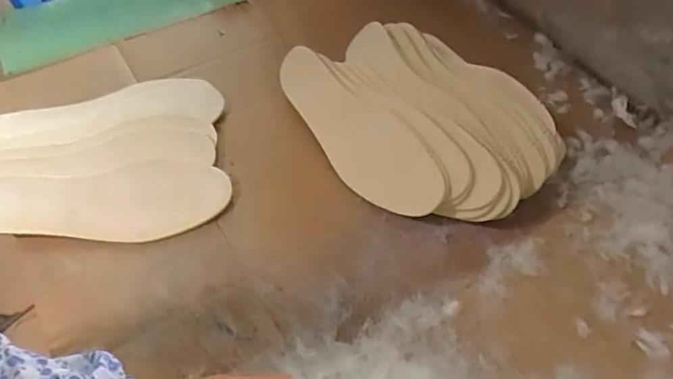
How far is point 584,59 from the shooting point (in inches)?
26.21

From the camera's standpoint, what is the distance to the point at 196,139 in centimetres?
55.6

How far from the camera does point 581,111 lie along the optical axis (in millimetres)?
639

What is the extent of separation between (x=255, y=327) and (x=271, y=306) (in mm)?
25

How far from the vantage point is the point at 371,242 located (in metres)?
0.515

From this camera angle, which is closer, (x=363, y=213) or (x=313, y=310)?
(x=313, y=310)

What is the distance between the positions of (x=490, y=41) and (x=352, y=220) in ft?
1.379

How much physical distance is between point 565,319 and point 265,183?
334 mm

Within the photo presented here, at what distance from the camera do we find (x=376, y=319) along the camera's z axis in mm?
405

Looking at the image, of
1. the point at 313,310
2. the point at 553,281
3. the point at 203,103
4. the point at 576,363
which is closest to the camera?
the point at 576,363

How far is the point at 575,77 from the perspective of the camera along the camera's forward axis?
0.677 metres

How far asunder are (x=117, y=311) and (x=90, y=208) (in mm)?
119

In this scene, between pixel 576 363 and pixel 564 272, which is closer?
pixel 576 363

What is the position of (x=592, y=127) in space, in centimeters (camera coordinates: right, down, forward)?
(33.2, -8.0, 61.9)

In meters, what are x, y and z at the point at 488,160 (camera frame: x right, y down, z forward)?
(0.151, -0.029, 0.475)

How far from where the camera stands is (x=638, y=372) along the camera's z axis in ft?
1.246

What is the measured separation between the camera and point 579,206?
1.587ft

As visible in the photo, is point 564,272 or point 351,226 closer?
point 564,272

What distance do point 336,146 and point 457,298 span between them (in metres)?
0.235

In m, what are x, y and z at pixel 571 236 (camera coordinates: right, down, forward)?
(0.222, 0.044, 0.452)

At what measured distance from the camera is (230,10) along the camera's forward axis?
728 millimetres

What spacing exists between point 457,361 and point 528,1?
560mm

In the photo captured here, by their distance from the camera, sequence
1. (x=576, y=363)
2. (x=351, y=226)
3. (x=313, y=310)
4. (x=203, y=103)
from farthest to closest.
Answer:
(x=203, y=103) → (x=351, y=226) → (x=313, y=310) → (x=576, y=363)
